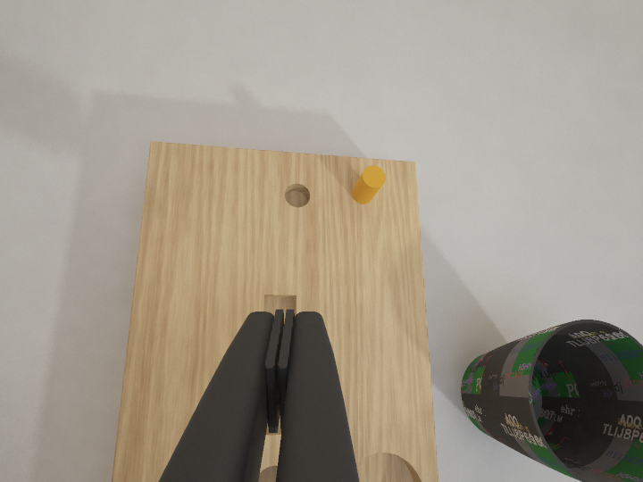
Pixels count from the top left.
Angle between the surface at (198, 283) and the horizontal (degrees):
0
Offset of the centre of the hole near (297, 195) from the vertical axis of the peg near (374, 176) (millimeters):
27
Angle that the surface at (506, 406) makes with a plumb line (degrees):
6
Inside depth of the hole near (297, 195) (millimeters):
8
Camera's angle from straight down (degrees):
20
